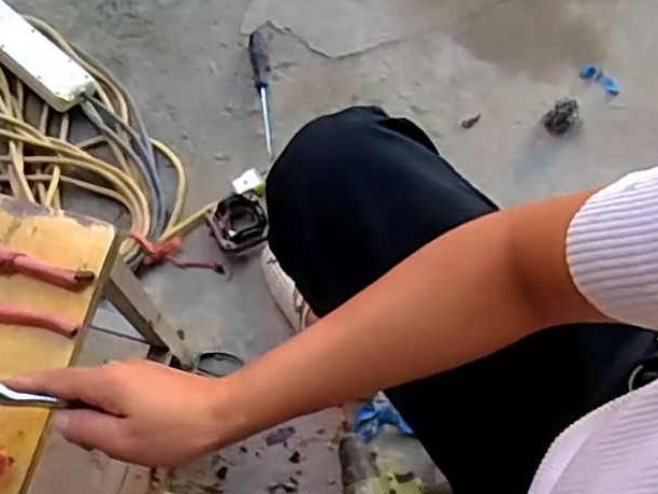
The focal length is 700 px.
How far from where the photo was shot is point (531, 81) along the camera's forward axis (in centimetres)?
112.1

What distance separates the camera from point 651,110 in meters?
1.103

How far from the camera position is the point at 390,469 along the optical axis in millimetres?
915

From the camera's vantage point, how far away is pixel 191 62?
3.711ft

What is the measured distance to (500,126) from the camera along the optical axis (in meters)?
1.082

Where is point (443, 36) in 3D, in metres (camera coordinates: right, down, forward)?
(0.182, -0.337, 1.138)

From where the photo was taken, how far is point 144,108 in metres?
1.086

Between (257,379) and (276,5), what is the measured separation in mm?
867

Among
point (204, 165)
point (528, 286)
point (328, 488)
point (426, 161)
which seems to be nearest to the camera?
point (528, 286)

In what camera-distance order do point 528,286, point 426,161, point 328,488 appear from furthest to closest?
point 328,488
point 426,161
point 528,286

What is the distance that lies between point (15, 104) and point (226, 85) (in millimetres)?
328

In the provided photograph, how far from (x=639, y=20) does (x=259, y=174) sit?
0.650 metres

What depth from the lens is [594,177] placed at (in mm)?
1044

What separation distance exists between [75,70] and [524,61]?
0.703 meters

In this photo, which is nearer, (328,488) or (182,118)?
(328,488)

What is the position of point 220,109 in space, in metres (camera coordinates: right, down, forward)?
(-0.171, -0.217, 1.105)

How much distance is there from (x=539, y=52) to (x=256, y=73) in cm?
45.2

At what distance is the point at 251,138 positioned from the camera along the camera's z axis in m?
1.086

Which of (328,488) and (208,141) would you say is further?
(208,141)

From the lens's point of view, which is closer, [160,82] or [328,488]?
[328,488]

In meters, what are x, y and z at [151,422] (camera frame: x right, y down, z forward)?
(-0.110, 0.108, 0.427)

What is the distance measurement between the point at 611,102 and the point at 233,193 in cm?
59.9

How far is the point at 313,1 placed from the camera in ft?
3.785
